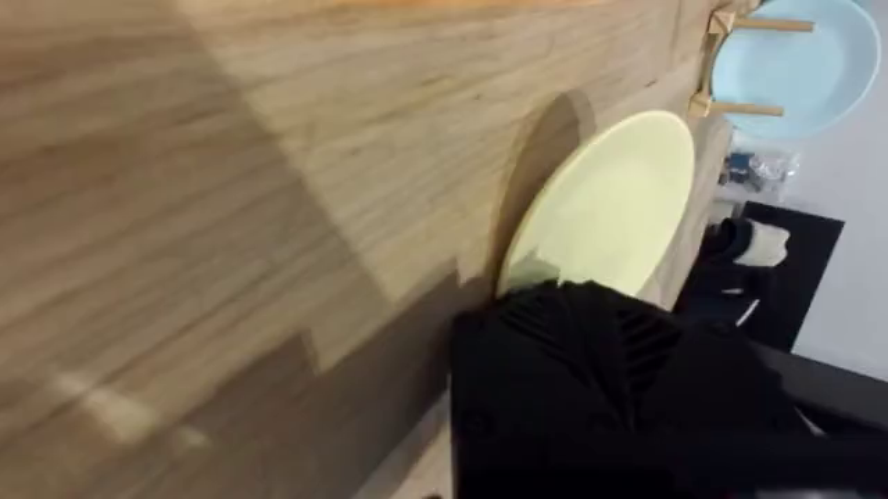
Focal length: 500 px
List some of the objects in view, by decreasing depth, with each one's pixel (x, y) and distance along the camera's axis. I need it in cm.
1. clear plastic bag: [763, 173]; 220.8 cm
2. light blue plate: [819, 76]; 40.9 cm

